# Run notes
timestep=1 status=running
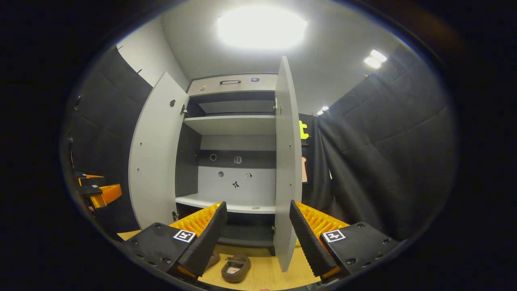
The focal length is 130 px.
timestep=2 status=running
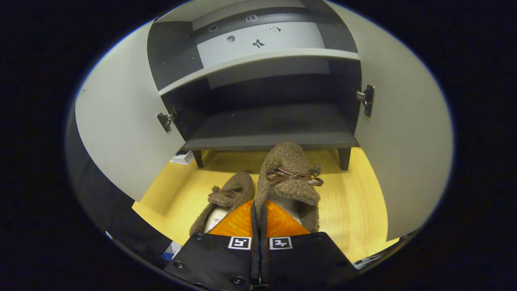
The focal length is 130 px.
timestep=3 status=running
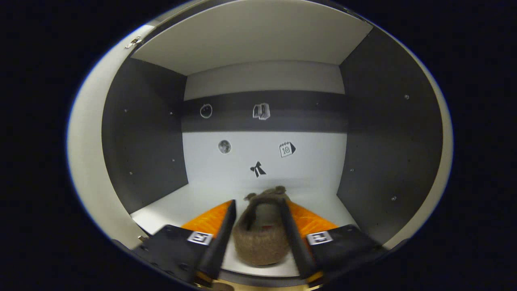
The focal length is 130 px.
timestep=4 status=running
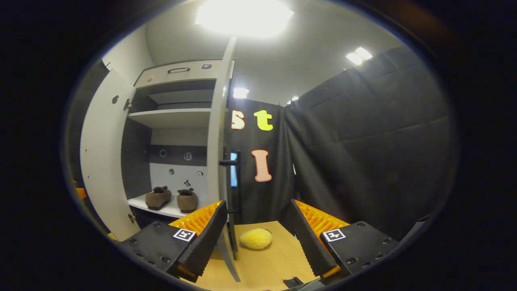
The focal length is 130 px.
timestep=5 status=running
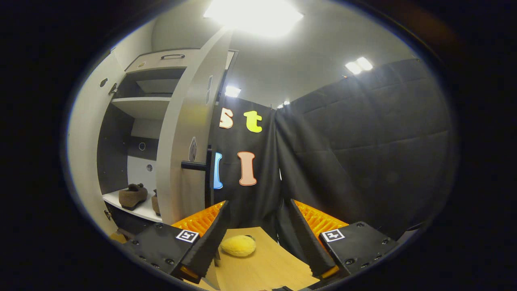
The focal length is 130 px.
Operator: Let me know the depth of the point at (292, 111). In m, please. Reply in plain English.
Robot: 1.15 m.
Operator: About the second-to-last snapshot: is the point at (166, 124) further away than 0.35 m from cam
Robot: yep
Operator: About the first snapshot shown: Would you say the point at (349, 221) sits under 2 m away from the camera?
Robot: yep
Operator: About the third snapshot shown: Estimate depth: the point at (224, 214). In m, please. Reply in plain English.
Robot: It's roughly 0.11 m from the lens.
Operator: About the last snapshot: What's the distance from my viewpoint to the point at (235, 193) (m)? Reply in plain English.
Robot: About 0.99 m.
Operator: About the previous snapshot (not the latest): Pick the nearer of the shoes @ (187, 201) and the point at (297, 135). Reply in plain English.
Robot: The shoes @ (187, 201) is in front.
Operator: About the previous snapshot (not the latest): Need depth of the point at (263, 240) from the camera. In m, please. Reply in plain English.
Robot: The depth is 0.58 m.
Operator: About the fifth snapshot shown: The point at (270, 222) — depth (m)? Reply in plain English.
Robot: Close to 1.06 m.
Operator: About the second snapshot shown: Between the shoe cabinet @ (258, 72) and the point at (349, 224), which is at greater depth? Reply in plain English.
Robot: The more distant is the shoe cabinet @ (258, 72).
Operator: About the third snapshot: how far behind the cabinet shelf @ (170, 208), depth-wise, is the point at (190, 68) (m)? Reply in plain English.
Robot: Around 0.06 m, I think.
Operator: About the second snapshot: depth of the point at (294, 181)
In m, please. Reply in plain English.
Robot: About 0.13 m.
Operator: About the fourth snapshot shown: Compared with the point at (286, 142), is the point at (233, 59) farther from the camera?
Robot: nope
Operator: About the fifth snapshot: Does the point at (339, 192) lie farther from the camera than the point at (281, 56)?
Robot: nope
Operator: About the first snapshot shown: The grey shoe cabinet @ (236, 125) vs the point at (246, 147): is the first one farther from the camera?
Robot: nope
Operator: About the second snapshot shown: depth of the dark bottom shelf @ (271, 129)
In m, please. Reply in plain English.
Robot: Roughly 0.32 m.
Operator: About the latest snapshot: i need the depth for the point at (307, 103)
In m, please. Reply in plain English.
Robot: The camera is 0.97 m from the point at (307, 103).
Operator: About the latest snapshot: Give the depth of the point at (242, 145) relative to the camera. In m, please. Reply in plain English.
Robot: Roughly 1.13 m.
